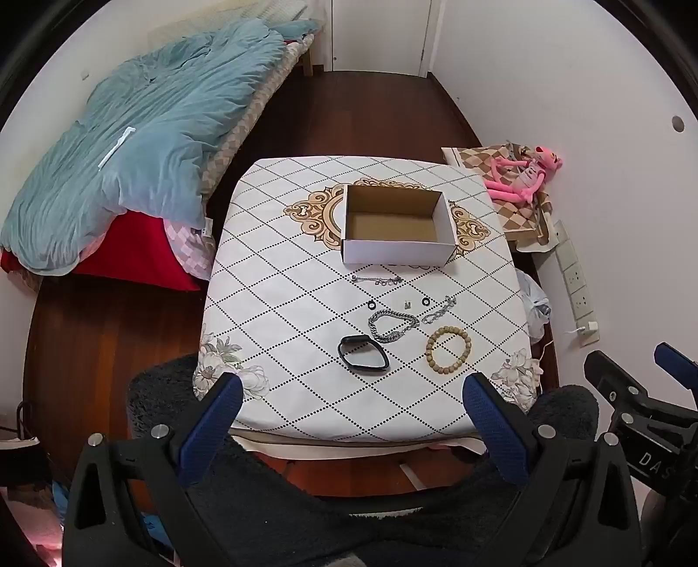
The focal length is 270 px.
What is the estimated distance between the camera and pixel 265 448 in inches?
13.27

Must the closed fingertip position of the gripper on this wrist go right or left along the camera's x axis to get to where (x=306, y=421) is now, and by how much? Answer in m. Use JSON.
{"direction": "left", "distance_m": 0.061}

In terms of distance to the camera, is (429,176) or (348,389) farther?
(429,176)

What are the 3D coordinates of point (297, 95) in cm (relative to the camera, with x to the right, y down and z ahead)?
(-39.1, -146.6, 152.1)

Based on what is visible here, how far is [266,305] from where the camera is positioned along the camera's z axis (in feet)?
1.344

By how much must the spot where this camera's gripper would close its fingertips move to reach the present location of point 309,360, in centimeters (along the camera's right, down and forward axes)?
(-6.0, 5.8, 24.8)

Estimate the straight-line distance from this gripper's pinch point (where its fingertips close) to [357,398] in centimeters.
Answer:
25.2

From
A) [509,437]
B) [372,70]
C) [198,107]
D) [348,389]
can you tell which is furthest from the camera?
[372,70]

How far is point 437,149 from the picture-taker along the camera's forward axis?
1.271 m

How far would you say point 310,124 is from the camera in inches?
52.57

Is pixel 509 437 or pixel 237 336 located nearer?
pixel 509 437

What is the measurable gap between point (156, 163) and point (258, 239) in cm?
29.1

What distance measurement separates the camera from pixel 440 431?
0.342 m

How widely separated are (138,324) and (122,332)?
0.104m

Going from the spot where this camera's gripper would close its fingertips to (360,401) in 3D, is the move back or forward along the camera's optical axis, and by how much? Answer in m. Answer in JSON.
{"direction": "forward", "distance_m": 0.226}

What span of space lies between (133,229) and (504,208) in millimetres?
1141

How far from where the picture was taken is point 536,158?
2.262 ft

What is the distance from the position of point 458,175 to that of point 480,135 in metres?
1.014

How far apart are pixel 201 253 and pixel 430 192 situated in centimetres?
51.9

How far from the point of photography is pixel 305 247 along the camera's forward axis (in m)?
0.456

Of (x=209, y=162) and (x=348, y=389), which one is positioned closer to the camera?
(x=348, y=389)

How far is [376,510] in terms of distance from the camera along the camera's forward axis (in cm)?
31.4

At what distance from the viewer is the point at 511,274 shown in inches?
17.60

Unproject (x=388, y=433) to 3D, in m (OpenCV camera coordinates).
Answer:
(0.052, 0.193, 0.340)

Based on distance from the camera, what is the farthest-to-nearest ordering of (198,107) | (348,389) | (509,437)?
1. (198,107)
2. (348,389)
3. (509,437)

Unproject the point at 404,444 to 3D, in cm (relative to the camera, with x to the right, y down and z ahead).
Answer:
(8.0, 22.4, 35.5)

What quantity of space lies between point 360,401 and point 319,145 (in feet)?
4.268
